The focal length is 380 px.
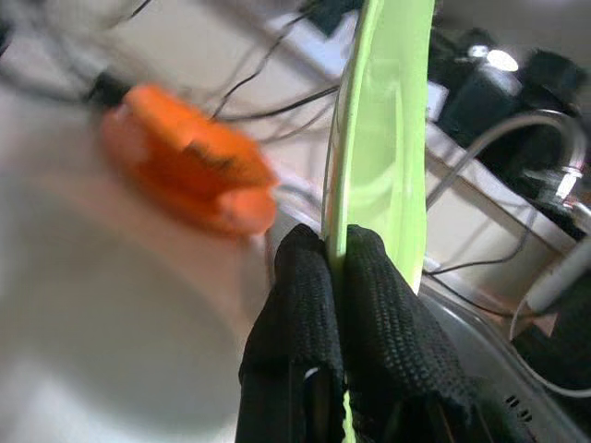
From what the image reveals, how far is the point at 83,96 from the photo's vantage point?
1.421ft

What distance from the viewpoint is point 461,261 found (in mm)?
779

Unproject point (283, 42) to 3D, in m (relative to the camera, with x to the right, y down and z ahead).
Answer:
(-0.023, -0.275, 0.549)

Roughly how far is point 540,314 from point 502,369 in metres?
0.15

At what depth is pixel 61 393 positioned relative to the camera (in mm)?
164

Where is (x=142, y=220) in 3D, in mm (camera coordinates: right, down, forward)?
(-130, -5, 307)

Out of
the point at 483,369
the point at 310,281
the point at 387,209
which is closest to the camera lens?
the point at 310,281

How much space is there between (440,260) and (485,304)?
0.16m

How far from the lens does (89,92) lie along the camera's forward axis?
446 mm

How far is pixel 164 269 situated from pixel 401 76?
0.20m

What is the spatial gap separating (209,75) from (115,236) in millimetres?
373

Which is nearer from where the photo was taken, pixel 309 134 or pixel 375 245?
pixel 375 245

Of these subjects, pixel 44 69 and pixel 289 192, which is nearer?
pixel 44 69

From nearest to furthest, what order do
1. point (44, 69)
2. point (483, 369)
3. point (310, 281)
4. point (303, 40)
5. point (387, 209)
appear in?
point (310, 281) < point (387, 209) < point (44, 69) < point (303, 40) < point (483, 369)

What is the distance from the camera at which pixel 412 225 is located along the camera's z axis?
0.22 m

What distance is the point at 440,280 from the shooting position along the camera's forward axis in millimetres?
781

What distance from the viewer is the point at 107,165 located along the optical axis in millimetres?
346

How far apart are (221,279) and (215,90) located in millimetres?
364

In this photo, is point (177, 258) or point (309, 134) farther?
point (309, 134)

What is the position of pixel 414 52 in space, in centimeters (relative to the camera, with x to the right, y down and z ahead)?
(5.6, -8.5, 17.9)

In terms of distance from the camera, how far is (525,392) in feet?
1.96

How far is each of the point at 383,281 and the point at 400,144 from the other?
0.450ft

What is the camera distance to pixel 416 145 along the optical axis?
20.6 centimetres
